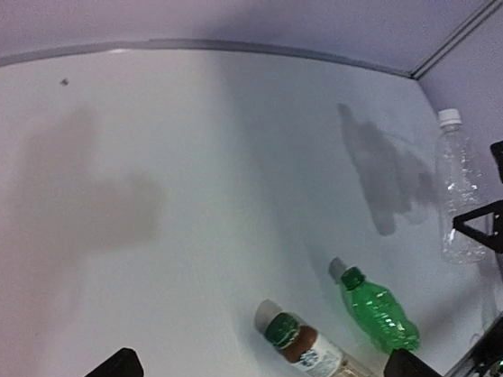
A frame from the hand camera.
Is there more horizontal room between the green bottle @ <370, 304> and the left edge of the photo than between it and the right edge?
yes
A sideways reach starts at the small dark green plastic cap @ <283, 329> and ends at the white cap @ <449, 116>. Which image direction is that, left or right?
right
Viewing this photo on a small screen that starts at the top and scrolls down, which of the labelled bottle @ <305, 347> or the white cap @ <449, 116> comes into view first?
the white cap
To move the white cap @ <449, 116> away from the middle of the image, do I slide it right or left?
right
A vertical line starts at the photo's centre and slides sideways. To cross the green bottle @ <370, 304> before reaching a side edge, which way should it slide, right or left?
right
